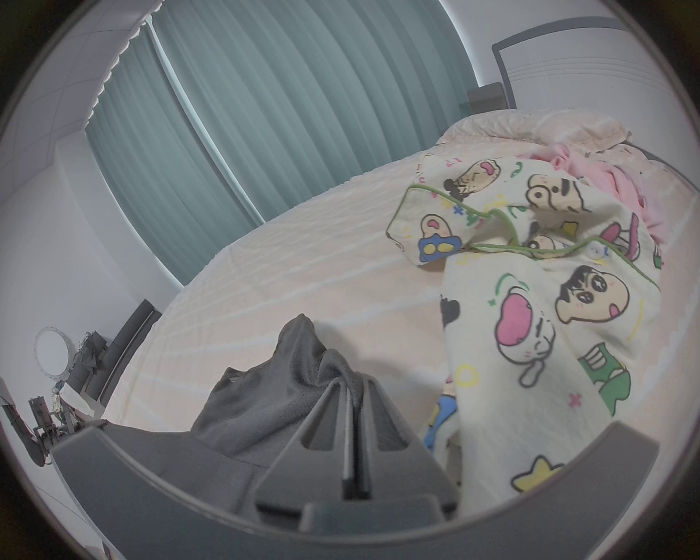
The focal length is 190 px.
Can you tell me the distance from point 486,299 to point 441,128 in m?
1.506

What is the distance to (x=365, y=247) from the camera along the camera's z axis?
29.2 cm

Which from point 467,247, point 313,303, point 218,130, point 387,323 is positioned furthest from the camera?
point 218,130

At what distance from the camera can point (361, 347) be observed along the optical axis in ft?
0.531

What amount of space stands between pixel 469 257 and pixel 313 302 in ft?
0.609

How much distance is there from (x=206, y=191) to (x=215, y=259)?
0.738 metres

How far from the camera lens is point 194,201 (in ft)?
4.253

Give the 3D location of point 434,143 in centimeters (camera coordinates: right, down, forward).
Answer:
(59.5, -95.5, 108.1)

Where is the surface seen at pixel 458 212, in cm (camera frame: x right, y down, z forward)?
(7.8, -4.8, 11.9)

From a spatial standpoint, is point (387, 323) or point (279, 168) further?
point (279, 168)

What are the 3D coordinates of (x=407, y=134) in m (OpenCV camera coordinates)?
(0.393, -0.981, 1.052)

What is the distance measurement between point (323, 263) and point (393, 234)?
0.515 ft

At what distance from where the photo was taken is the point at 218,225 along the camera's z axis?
145.8 cm

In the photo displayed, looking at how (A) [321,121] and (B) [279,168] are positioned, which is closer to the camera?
(A) [321,121]

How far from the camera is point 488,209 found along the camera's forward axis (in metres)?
0.109

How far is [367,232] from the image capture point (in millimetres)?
324

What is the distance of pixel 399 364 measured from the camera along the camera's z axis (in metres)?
0.135

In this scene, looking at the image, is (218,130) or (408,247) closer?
(408,247)

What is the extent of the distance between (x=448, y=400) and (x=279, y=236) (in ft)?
2.115

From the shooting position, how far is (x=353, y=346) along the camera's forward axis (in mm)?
167

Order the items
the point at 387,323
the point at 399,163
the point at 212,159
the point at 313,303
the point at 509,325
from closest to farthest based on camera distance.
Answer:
1. the point at 509,325
2. the point at 387,323
3. the point at 313,303
4. the point at 399,163
5. the point at 212,159

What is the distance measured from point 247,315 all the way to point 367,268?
220 millimetres

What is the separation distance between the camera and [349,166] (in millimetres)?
1199
